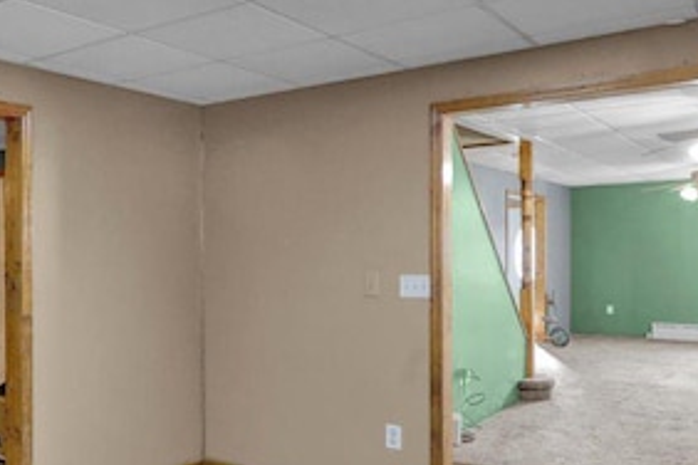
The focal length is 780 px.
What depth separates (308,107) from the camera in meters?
4.55

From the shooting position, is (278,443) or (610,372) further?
(610,372)

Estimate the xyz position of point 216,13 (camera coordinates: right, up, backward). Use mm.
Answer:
(-530, 858, -3071)

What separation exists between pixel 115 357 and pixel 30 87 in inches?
60.7

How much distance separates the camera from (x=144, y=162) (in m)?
4.47

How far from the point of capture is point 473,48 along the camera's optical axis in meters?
3.82

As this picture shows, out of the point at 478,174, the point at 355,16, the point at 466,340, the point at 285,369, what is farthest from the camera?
the point at 478,174

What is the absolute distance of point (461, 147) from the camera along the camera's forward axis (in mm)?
7009

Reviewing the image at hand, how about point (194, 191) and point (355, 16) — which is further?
point (194, 191)

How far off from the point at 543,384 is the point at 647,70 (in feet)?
14.6

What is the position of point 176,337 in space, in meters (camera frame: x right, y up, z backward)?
(-1.06, -0.65, -4.66)

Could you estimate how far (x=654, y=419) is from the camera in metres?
6.81

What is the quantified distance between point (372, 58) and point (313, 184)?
2.89ft

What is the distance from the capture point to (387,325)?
429 cm

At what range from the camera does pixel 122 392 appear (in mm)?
4231

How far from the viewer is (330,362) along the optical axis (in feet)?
14.6

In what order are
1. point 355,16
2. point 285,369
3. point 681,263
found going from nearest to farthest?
point 355,16 < point 285,369 < point 681,263

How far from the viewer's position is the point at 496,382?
708cm

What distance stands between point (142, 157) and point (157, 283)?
75 cm

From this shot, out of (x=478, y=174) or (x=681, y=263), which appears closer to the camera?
(x=478, y=174)

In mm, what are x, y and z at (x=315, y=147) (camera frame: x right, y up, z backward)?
(-211, 480, -4520)

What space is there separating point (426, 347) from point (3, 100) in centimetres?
249

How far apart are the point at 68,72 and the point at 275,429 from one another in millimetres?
2366
